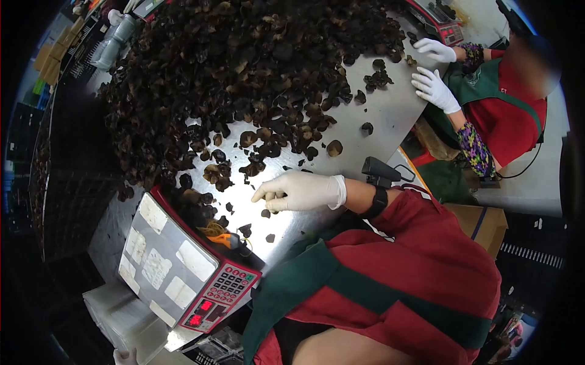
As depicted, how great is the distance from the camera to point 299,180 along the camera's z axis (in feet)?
0.95

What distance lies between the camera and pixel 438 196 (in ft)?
5.61

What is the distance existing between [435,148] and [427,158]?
0.21 metres

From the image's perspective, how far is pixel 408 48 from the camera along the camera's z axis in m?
0.42

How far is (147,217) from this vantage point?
0.30m

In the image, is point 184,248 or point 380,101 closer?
point 184,248

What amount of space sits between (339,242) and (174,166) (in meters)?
0.40

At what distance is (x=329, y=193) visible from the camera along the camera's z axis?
281 millimetres

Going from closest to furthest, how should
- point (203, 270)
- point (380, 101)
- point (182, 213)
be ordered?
1. point (203, 270)
2. point (182, 213)
3. point (380, 101)

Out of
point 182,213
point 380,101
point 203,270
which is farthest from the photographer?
point 380,101

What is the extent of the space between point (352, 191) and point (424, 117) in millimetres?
684

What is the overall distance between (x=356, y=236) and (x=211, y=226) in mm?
312

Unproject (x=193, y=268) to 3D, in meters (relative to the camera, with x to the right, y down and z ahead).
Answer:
(-0.185, 0.174, 0.297)

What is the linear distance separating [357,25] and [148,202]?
710 mm

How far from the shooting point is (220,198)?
411 millimetres

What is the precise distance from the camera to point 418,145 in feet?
4.19

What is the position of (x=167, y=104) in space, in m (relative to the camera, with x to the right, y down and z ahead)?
(-0.300, -0.184, 0.364)

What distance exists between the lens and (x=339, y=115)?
1.374 ft

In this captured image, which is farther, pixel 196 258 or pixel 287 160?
pixel 287 160

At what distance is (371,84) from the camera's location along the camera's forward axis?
1.345 ft

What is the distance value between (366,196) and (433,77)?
452 millimetres

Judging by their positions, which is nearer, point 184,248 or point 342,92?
point 184,248

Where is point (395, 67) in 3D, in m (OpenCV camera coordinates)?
(0.323, -0.340, 0.429)
